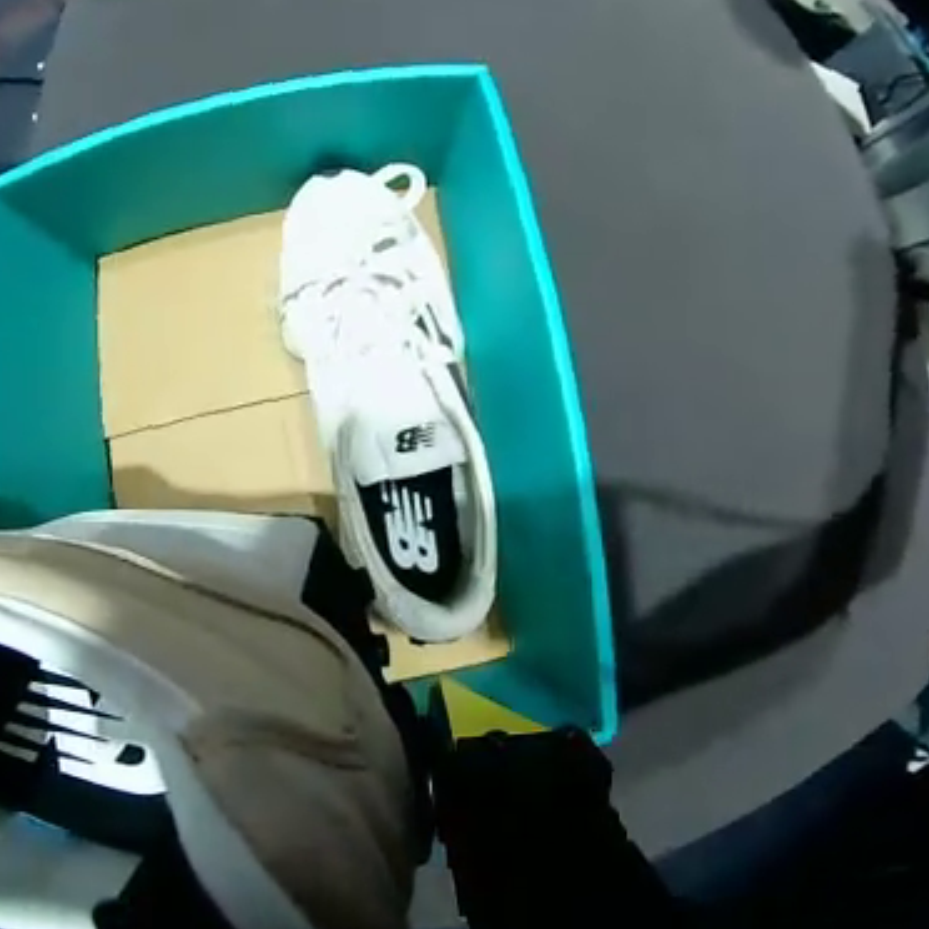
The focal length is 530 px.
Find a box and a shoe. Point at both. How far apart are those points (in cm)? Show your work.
Box: at (218, 161), depth ~ 26.2 cm
Shoe: at (368, 310), depth ~ 26.5 cm
Gap across the image ~ 14.4 cm
Depth gap = 26.5 - 26.2 = 0.3 cm
Distance = sqrt(gap across the image**2 + depth gap**2) = sqrt(14.4**2 + 0.3**2) = 14.4 cm
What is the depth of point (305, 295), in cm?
27.8
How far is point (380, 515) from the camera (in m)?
0.306
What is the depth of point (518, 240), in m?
0.236
